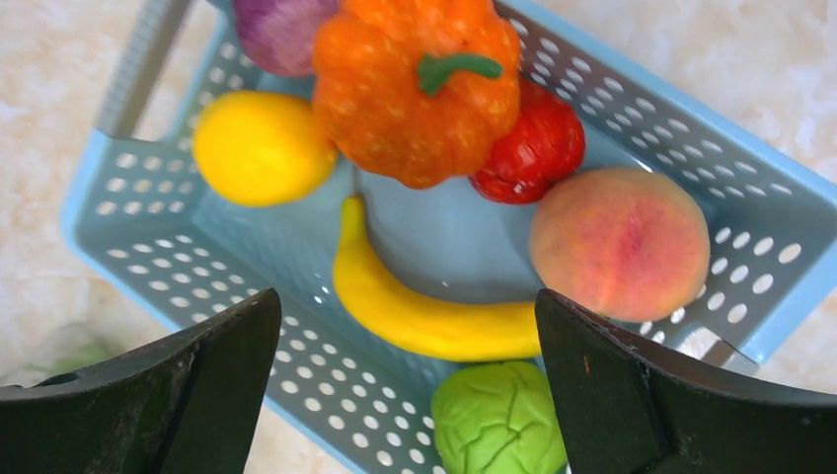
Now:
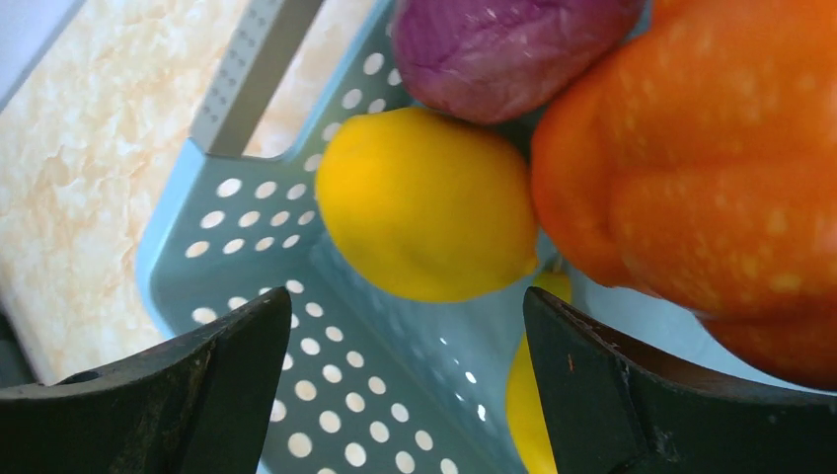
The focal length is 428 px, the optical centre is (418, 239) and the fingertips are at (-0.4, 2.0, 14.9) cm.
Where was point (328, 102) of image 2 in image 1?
[202, 76]
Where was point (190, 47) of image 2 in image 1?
[75, 23]
